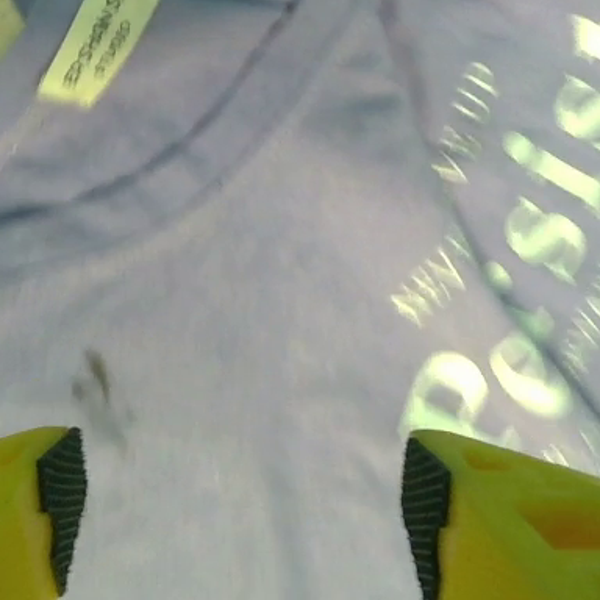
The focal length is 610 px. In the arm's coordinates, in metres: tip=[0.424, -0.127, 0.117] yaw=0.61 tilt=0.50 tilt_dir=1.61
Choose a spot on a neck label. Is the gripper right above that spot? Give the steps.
Neck label: at (100, 27)
Going straight down, the gripper lands at: (150, 326)
Error right in the picture: about -0.014 m
Error up in the picture: about 0.093 m
Picture right, in the arm's axes = (cos(yaw), sin(yaw)) = (cos(0.61), sin(0.61)) = (0.820, 0.573)
Picture up, in the arm's axes = (-sin(yaw), cos(yaw)) = (-0.573, 0.820)
Move = error right * picture right + error up * picture up = -0.014 * (0.820, 0.573) + 0.093 * (-0.573, 0.820) = (-0.065, 0.068) m
New position = tip + move = (0.424, -0.127) + (-0.065, 0.068) = (0.359, -0.059) m
Distance to move = sqrt((-0.065)^2 + 0.068^2) = 0.094 m
Lined up (within 0.02 m)? 0.094 >= 0.02, so no
